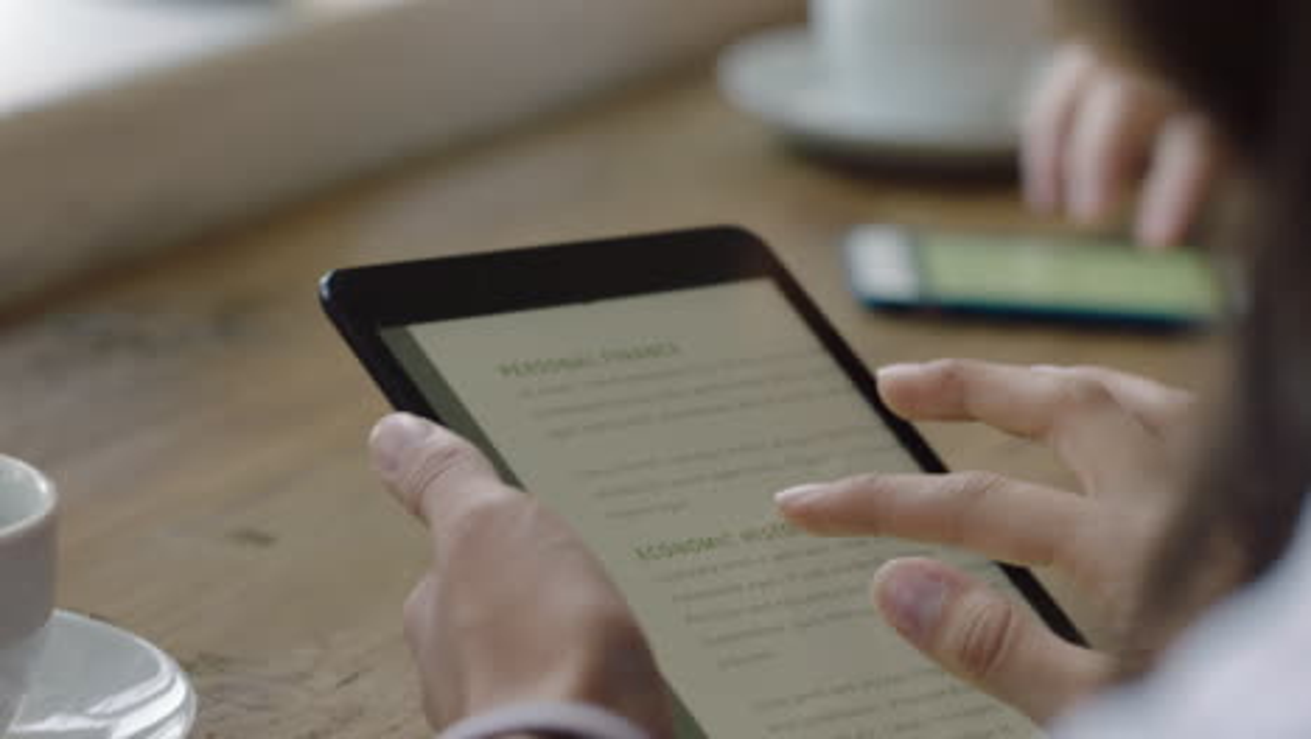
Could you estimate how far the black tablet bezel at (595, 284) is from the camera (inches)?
~32.7 inches.
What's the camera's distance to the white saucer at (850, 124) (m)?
~1.289 metres.
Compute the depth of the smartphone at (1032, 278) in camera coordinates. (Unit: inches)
~44.8 inches.
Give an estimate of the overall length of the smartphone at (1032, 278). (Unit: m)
~0.130 metres.
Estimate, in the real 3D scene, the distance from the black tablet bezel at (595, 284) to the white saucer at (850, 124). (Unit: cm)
~47.4 centimetres.
